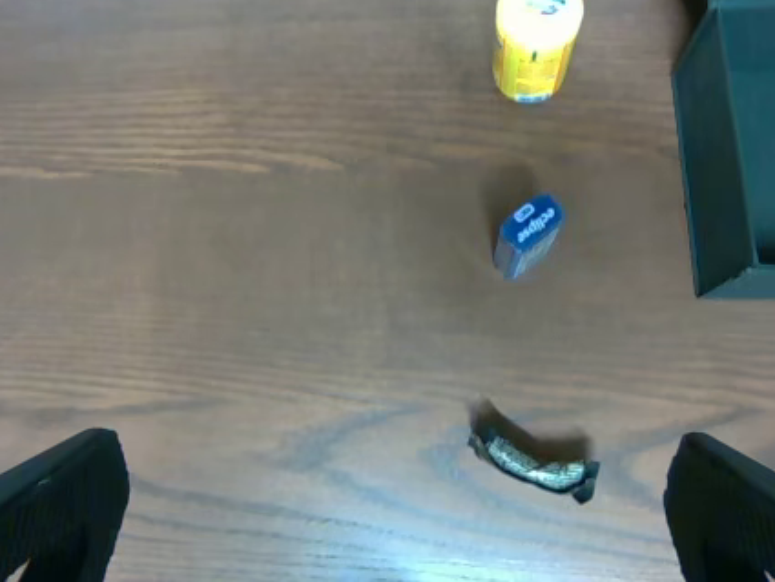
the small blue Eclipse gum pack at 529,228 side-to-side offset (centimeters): right: 8.4
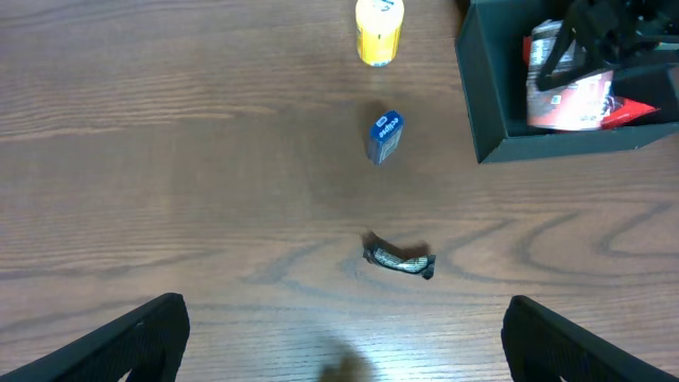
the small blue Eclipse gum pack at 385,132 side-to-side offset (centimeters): right: 4.7
